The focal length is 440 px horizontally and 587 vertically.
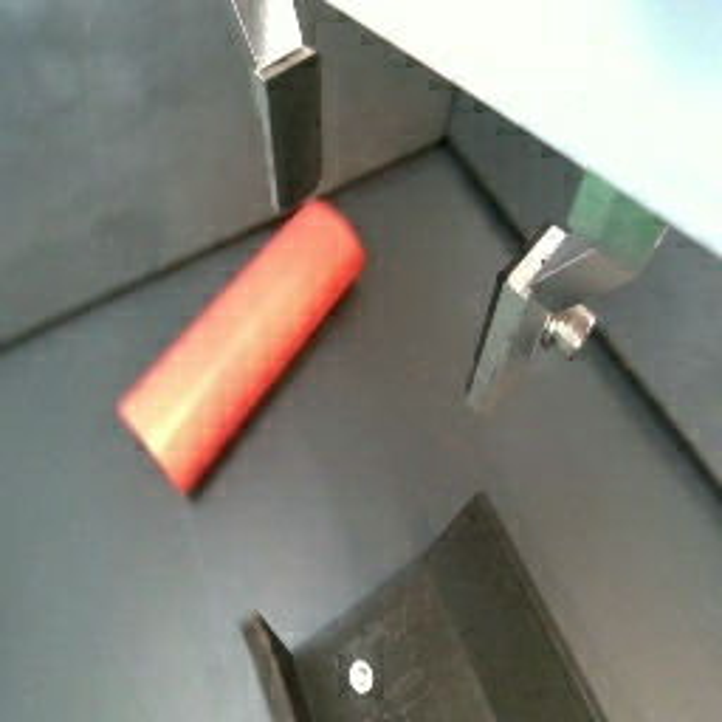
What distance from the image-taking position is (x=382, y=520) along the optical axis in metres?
0.231

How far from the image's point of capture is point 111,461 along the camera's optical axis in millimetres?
251

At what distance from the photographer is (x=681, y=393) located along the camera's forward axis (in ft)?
0.776

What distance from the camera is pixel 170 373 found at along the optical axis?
0.232 metres

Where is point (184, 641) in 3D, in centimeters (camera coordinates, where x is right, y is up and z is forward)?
(-8.0, -9.9, 20.9)

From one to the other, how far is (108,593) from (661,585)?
27.2cm

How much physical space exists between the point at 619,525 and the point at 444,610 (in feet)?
0.326

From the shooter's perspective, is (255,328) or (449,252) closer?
(255,328)

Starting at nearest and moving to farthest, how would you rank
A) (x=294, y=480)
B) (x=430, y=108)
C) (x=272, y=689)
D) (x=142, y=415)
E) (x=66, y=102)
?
(x=272, y=689)
(x=142, y=415)
(x=294, y=480)
(x=66, y=102)
(x=430, y=108)

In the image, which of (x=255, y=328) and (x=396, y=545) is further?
(x=255, y=328)

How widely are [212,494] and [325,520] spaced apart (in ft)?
0.207

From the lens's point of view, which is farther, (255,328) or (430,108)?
(430,108)

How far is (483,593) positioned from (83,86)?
316 millimetres

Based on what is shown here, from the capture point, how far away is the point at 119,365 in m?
0.279

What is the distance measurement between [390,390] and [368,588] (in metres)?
0.087

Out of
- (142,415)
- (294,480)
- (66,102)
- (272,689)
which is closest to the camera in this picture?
(272,689)

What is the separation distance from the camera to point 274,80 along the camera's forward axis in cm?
14.8

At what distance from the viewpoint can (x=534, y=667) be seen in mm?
175

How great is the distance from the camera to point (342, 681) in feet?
0.635

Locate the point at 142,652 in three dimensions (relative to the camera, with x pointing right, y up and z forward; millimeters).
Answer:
(-100, -103, 208)

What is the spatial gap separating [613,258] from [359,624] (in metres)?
0.163

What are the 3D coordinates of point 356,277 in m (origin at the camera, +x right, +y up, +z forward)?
(0.003, 0.044, 0.303)

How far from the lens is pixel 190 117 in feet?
0.965
